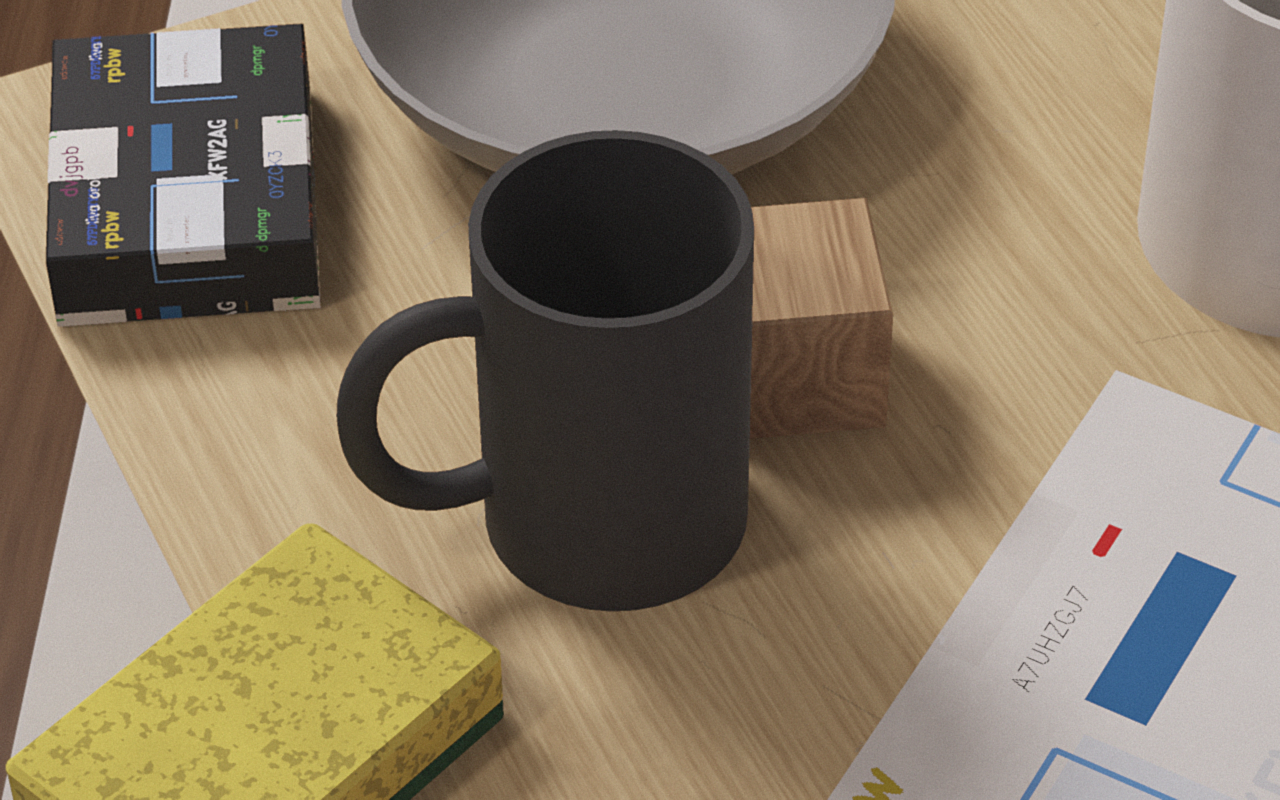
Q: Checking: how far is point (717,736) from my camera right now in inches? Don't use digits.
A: thirty-four inches
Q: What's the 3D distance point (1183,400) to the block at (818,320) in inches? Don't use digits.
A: four inches
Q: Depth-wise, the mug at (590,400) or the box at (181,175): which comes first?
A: the mug
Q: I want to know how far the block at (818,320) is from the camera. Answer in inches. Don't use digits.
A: thirty-five inches
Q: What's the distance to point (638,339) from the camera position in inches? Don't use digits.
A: thirty-two inches
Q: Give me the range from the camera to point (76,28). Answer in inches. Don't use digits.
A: eighty-one inches
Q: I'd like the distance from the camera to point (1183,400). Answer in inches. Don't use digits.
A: thirty-seven inches
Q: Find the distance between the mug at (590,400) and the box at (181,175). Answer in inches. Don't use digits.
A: seven inches
